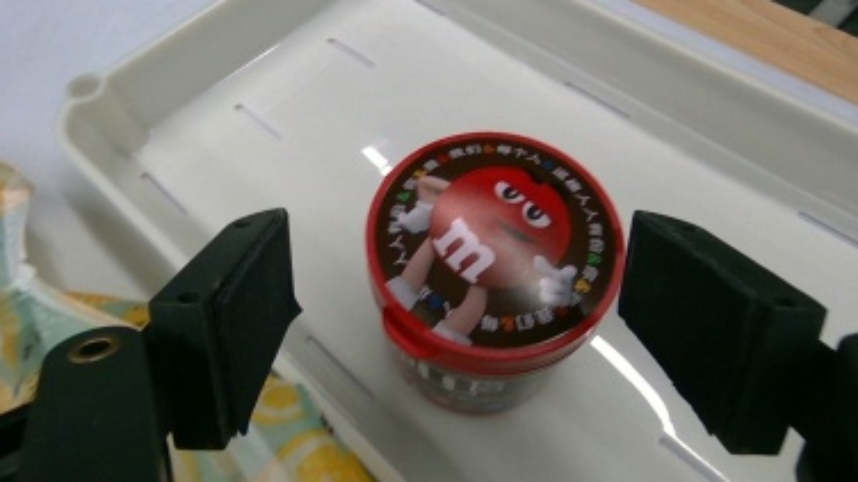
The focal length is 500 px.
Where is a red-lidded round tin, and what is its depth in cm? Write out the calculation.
Location: (494, 241)
Edge pixels: (393, 170), (574, 351)
Size in pixels = √((574 - 393)² + (351 - 170)²) = 256 px
True size ≈ 6.3 cm
Depth = focal length · true size / size in pixels = 500 · 6.3 / 256 = 12.3 cm
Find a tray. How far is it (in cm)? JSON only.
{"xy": [377, 51], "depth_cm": 26.3}
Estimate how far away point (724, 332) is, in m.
0.074
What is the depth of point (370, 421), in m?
0.172
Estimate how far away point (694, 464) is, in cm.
16.1
